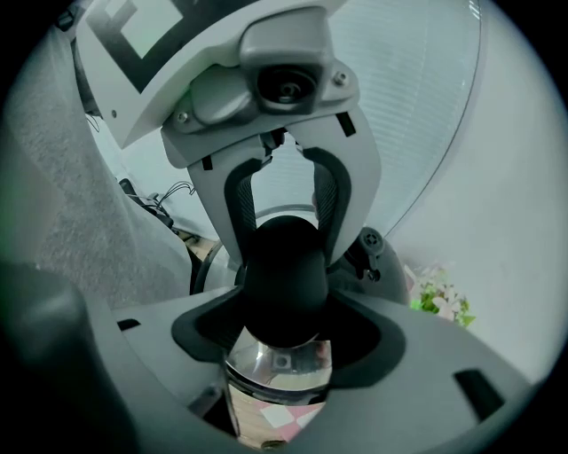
Query: What is the distance between the camera and the spot at (325, 295) (cm)?
Result: 7.6
Query: Between the handle located at (282, 275) and the spot at (300, 199), how much farther out is the latter (cm)?
Result: 50.4
Query: In terms of depth, which comes first from the camera: the spot at (400, 238) or the spot at (174, 215)?
Result: spot at (400, 238)
Query: How far is the spot at (390, 161) from where the picture was taken (cm)?
Result: 34.9
